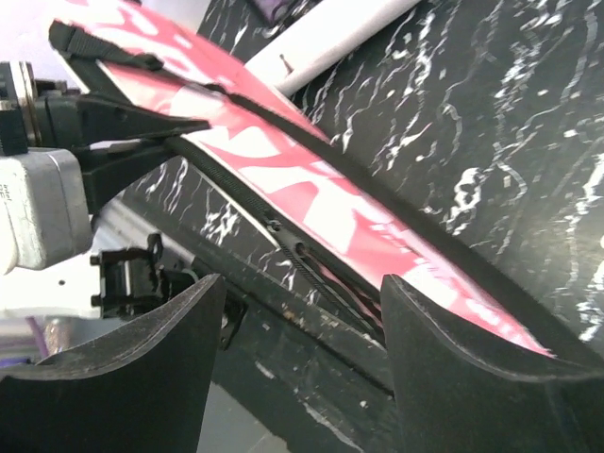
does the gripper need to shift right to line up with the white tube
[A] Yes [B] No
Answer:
A
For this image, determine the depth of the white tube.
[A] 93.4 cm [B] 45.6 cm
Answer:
B
